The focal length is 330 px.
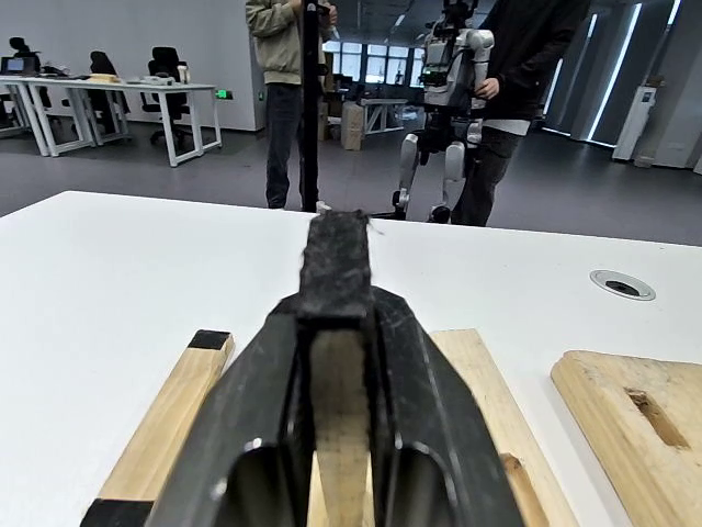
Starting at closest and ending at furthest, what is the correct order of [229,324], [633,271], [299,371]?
[299,371] < [229,324] < [633,271]

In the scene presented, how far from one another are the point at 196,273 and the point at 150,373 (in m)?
0.11

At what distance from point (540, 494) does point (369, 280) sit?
126mm

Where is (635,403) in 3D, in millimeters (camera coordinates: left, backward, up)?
(-143, -168, -62)

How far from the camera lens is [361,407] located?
0.224ft

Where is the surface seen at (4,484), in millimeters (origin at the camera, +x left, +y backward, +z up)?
(147, -135, -86)

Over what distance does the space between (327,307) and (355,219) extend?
29 millimetres

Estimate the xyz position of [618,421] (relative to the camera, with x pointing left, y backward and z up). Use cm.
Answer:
(-12.9, -16.1, -6.8)

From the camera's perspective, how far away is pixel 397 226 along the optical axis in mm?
378

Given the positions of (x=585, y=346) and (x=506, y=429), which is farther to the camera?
(x=585, y=346)

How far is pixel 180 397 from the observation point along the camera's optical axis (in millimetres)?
160

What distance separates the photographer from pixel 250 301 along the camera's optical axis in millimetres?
251

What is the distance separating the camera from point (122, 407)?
17.0 centimetres

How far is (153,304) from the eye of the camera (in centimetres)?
24.2

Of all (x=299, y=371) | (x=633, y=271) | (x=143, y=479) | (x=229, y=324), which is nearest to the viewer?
(x=299, y=371)

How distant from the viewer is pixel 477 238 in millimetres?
364

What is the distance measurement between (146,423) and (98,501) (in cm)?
3.3

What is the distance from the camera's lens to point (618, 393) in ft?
0.56

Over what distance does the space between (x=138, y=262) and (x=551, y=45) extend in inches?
55.67

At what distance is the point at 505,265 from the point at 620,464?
0.20 meters

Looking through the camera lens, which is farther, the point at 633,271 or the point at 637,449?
the point at 633,271

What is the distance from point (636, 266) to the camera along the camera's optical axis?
337 millimetres

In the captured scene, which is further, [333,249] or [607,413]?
[607,413]
